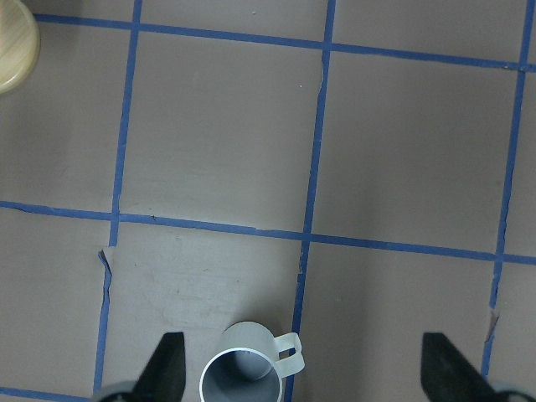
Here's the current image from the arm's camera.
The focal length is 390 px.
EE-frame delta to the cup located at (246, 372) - left: 42 millimetres, down: 190 millimetres, forward: 309 millimetres
